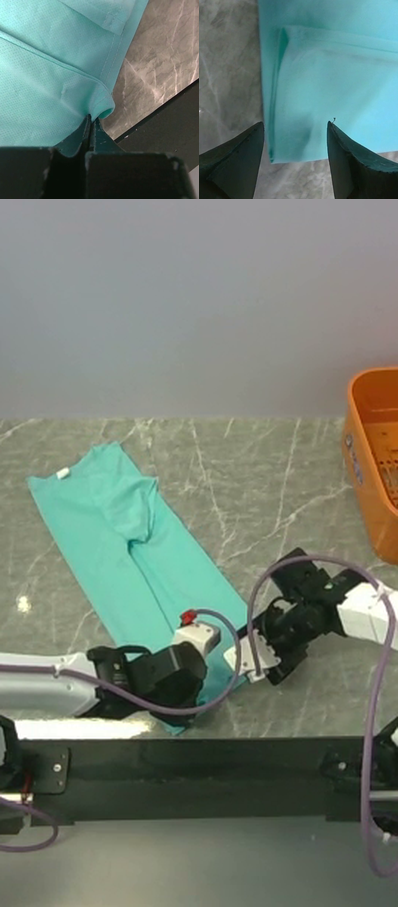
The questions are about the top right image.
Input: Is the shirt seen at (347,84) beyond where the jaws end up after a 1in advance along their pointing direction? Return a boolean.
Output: True
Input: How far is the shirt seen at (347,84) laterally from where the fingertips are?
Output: 4.6cm to the right
